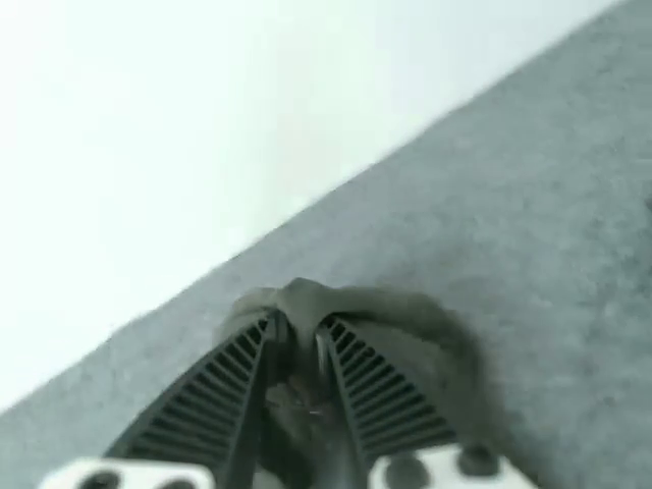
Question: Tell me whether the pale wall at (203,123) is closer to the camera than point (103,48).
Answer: nope

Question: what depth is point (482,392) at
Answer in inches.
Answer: 14.1

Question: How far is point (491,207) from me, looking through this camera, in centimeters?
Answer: 44.7

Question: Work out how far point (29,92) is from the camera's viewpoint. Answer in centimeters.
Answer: 32.7

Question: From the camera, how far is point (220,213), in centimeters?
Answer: 46.9

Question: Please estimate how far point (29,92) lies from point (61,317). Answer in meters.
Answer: 0.229

